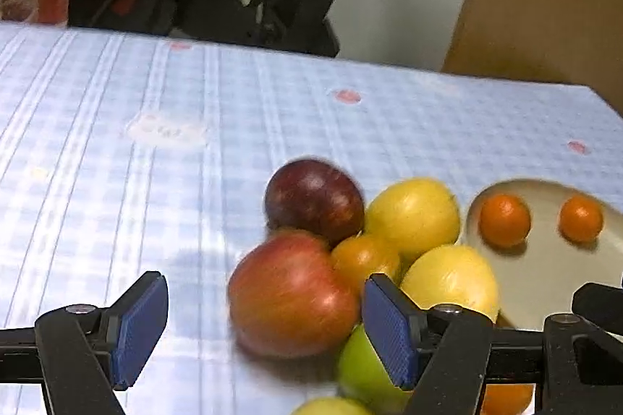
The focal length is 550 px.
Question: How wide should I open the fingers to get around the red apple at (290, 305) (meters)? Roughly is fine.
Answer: To grasp the red apple at (290, 305), the gripper must open about 0.06 m.

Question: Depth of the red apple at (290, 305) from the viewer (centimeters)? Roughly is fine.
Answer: The estimated depth of the red apple at (290, 305) from the camera is 24 cm.

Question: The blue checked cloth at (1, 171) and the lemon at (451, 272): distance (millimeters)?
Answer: In the real scene, the blue checked cloth at (1, 171) and the lemon at (451, 272) are separated by 296 mm, point to point.

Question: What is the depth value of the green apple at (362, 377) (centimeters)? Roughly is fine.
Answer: The green apple at (362, 377) lies at roughly 23 cm from the camera.

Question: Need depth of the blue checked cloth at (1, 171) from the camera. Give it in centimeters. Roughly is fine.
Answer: Measured from the camera, the blue checked cloth at (1, 171) is 35 cm away.

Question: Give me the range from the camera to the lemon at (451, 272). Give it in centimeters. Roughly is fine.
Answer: Along the camera's viewing axis, the lemon at (451, 272) is 27 cm out.

